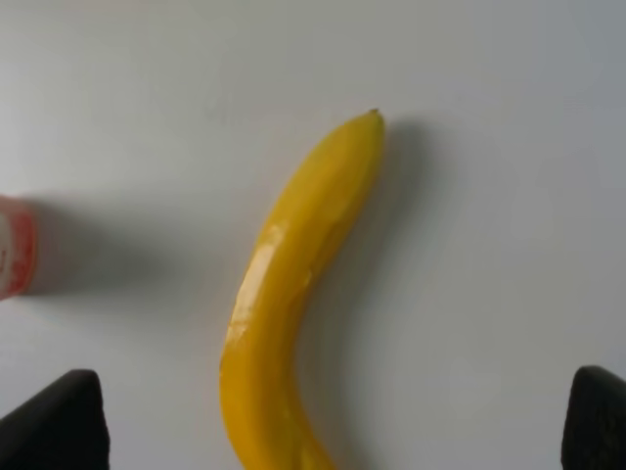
camera range to the surface at [186, 281] - 0.30 m
the surface at [156, 270] z distance from camera - 0.30 m
the surface at [29, 248] distance from lens - 0.29 m
the surface at [415, 445] distance to camera - 0.28 m
point-to-point distance the surface at [45, 137]–the surface at [156, 270] - 0.09 m
distance camera to the surface at [45, 137] - 0.30 m
